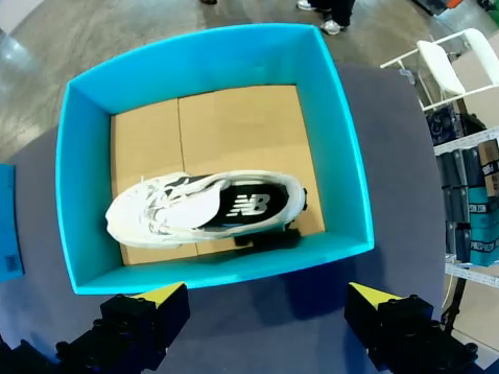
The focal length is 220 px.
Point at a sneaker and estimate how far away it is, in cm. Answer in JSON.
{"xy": [173, 210], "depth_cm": 23.9}
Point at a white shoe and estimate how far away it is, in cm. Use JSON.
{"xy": [329, 27], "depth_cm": 114.9}
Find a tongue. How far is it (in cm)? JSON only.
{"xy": [196, 208], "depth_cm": 22.6}
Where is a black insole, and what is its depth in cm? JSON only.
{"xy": [247, 205], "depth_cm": 29.6}
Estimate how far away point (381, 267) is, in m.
0.372
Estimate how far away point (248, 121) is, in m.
0.345
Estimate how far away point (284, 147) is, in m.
0.352
